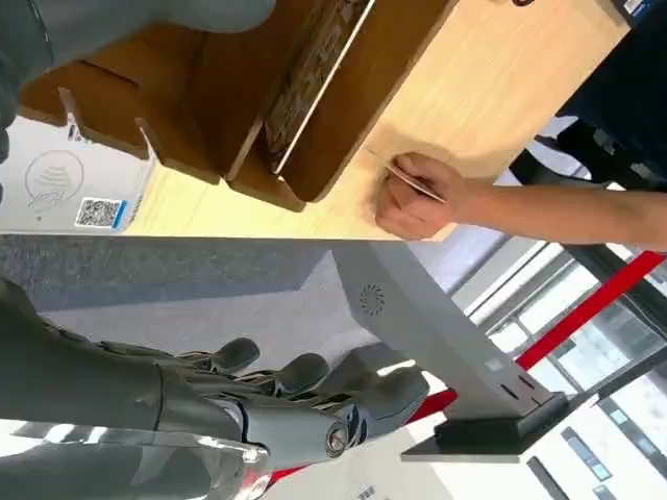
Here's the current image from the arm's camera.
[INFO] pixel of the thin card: x=414, y=182
